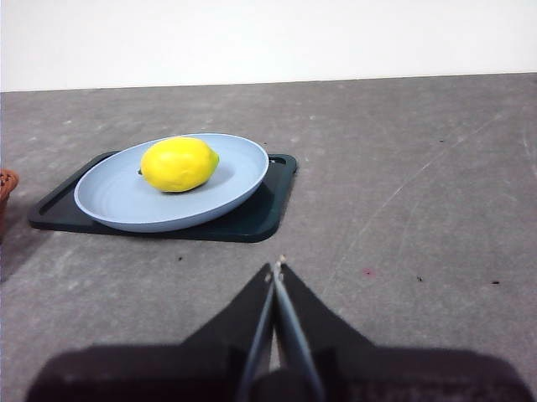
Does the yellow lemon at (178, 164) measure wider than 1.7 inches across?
Yes
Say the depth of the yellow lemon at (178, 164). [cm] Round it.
Its depth is about 39 centimetres.
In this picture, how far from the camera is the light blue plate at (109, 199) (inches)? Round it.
I'd say 16 inches.
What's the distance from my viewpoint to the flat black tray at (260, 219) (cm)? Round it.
It's 37 centimetres away.
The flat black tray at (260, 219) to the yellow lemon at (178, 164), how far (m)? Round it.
0.10 metres or so.
